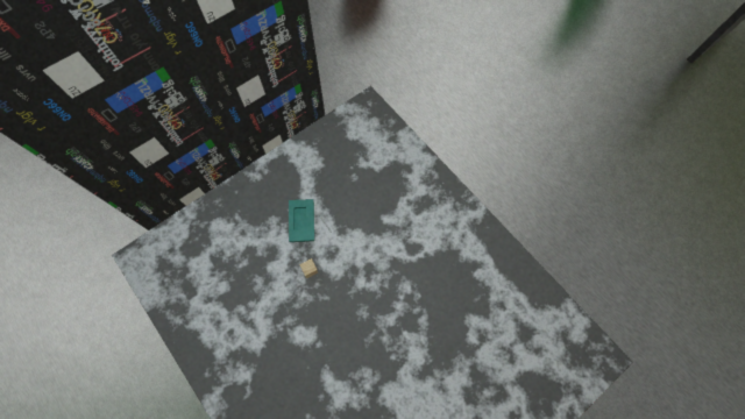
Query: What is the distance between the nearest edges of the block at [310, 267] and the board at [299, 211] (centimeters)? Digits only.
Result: 5
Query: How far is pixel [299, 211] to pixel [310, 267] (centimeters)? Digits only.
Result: 15
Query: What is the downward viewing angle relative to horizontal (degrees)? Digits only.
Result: 69
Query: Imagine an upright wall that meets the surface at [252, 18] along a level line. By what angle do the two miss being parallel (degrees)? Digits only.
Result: 0
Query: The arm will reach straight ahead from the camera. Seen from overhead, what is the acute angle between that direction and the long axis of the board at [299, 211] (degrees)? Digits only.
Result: 6
